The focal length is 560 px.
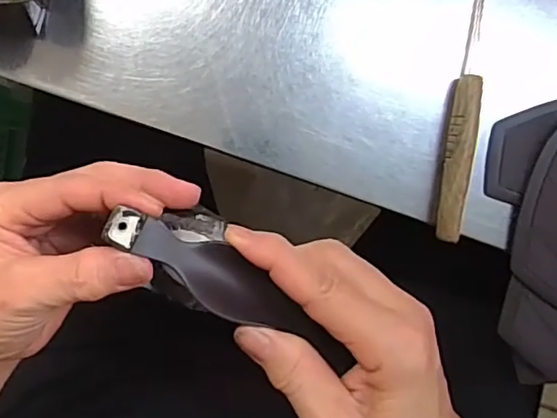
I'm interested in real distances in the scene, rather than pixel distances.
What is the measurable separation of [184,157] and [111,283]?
369 mm

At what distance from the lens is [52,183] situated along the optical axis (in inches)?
9.93

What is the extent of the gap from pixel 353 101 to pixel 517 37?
11.3 cm

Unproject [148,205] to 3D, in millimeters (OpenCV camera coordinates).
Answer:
(-57, -2, 238)

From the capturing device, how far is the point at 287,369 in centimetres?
25.1

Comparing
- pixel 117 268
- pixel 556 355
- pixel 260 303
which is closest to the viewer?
pixel 117 268

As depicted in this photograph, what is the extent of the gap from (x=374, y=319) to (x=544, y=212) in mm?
168

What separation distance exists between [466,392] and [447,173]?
0.256m

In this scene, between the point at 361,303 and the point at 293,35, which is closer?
the point at 361,303

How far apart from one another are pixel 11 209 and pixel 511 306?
296 millimetres

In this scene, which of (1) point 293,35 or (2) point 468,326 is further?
(2) point 468,326

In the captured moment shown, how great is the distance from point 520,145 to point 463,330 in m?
0.217

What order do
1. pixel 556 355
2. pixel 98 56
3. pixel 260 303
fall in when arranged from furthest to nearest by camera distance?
pixel 556 355
pixel 98 56
pixel 260 303

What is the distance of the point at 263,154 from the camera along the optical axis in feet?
1.123

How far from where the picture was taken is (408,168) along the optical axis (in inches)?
13.81

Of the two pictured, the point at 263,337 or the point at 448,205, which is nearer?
the point at 263,337

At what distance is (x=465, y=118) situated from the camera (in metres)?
0.335

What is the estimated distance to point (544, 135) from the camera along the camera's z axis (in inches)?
13.77

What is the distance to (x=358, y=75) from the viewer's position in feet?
1.121

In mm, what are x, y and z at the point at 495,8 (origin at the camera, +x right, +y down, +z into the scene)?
(136, -128, 350)

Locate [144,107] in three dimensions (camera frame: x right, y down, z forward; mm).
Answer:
(-84, -63, 335)

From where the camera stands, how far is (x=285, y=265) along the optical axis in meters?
0.246

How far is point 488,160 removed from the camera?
35.5cm
